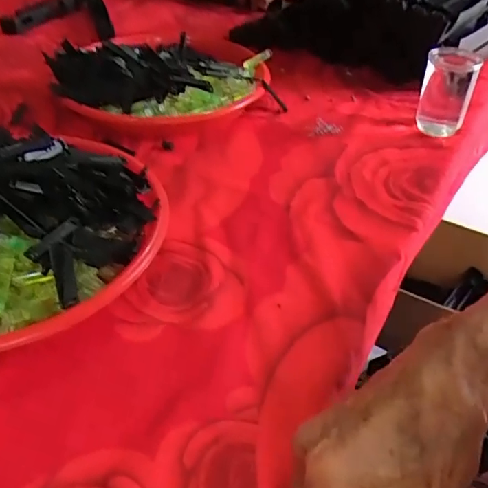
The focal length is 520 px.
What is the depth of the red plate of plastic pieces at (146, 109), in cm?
59.5
